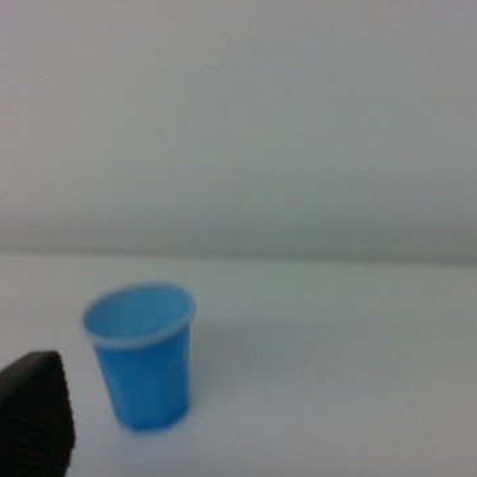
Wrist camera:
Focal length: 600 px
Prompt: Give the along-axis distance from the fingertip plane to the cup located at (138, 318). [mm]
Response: 247 mm

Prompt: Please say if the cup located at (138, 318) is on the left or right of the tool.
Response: Left

